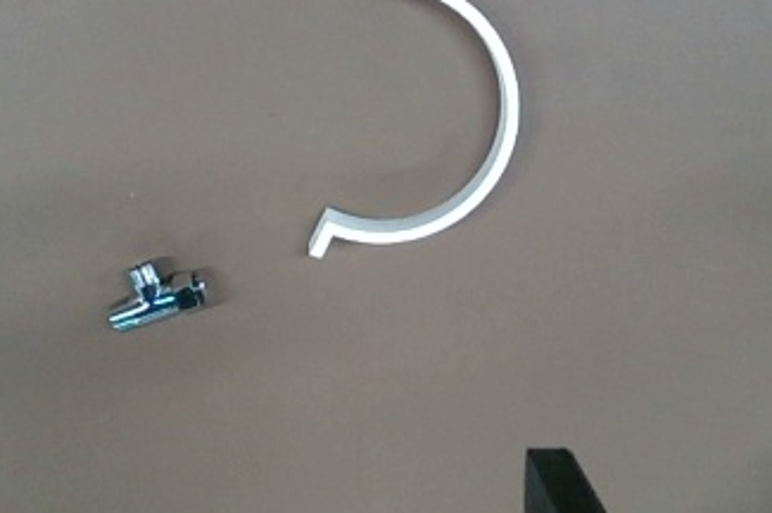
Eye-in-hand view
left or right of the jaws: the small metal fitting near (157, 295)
left
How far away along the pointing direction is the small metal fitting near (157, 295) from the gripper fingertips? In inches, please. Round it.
15
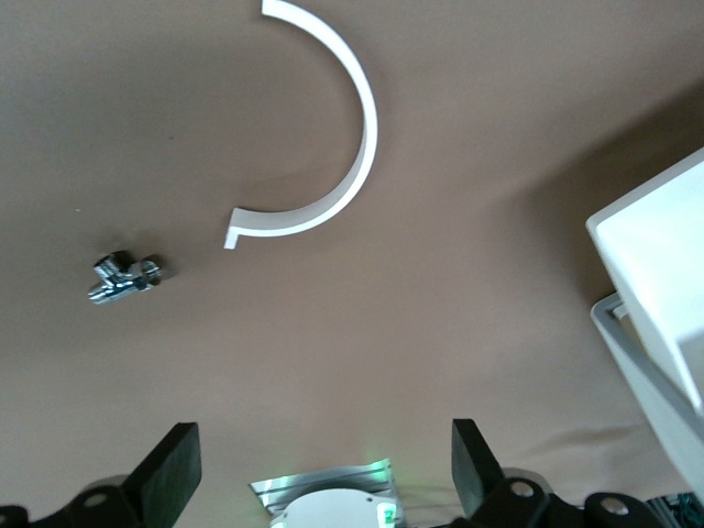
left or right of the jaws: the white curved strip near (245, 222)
left
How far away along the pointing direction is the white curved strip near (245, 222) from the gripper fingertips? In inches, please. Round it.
7
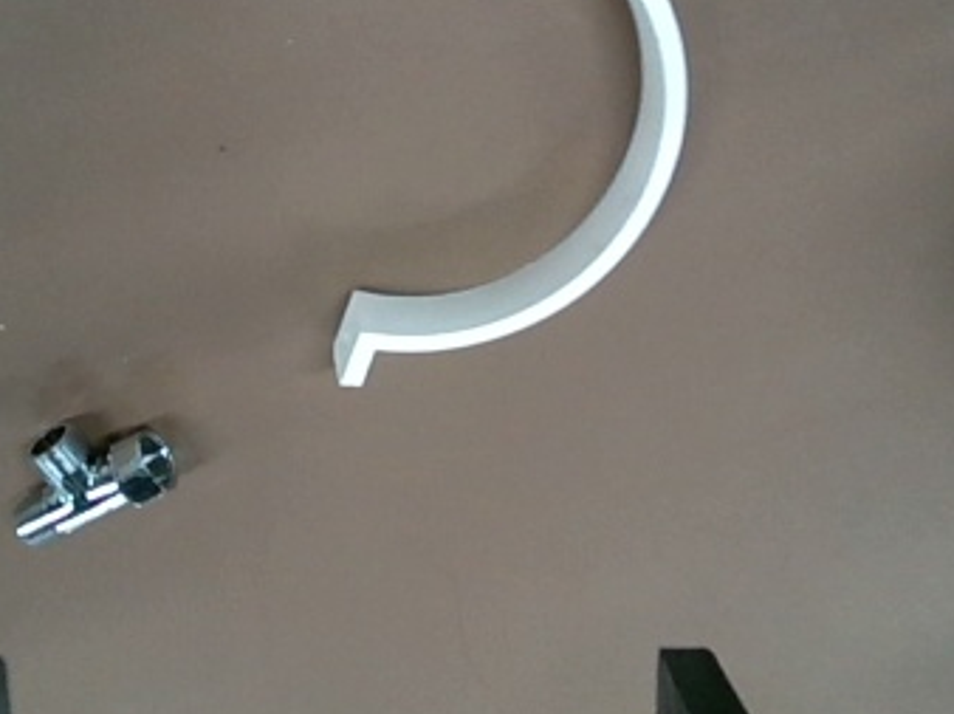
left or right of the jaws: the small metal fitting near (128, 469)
left
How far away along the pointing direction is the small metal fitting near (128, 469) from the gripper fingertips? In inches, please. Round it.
8
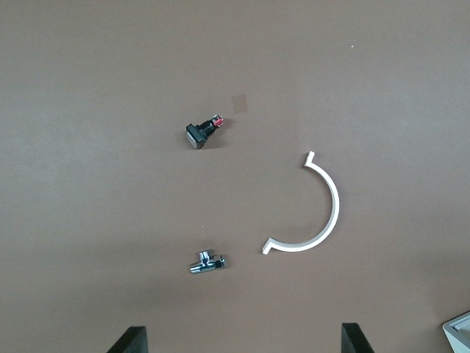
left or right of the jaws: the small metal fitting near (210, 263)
left
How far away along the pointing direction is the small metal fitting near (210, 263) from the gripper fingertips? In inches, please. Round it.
16
